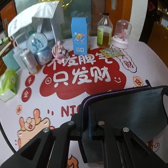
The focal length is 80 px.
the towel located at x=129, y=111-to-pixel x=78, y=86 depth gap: 5.2 inches
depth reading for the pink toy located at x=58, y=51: 11.2 inches
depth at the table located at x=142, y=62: 13.2 inches
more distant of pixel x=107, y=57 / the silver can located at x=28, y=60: Pixel x=107, y=57
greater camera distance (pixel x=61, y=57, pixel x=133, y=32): Pixel x=133, y=32
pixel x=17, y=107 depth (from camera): 8.5 inches
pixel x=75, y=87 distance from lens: 10.2 inches
